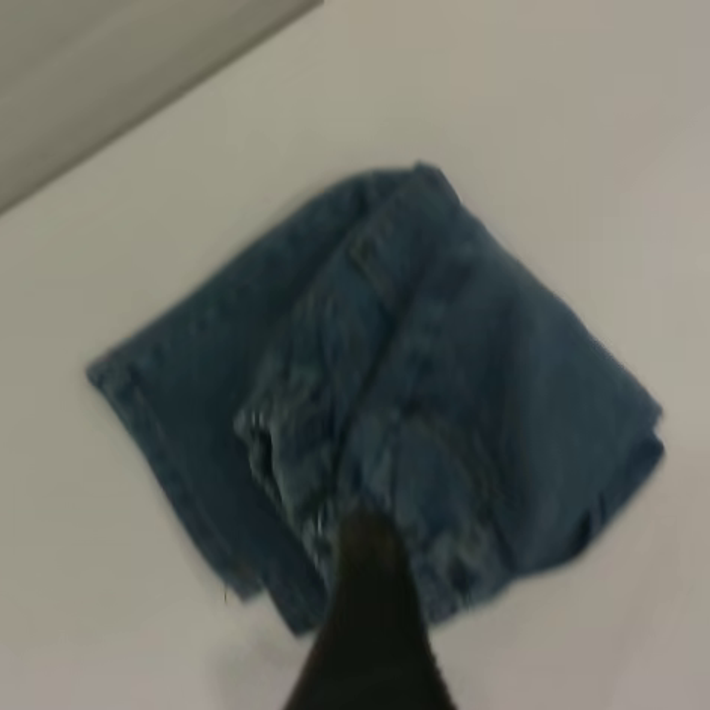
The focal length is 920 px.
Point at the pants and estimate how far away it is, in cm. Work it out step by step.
Pixel: (392, 391)
Edges: (203, 558), (553, 294)
Size in the image = √((553 - 203)² + (558 - 294)²) = 438 px
True size ≈ 27.0 cm
Depth = focal length × true size / size in the image = 920 × 27.0 / 438 = 56.7 cm
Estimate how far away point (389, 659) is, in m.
0.089
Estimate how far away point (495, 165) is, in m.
0.655
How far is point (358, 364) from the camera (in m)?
0.563
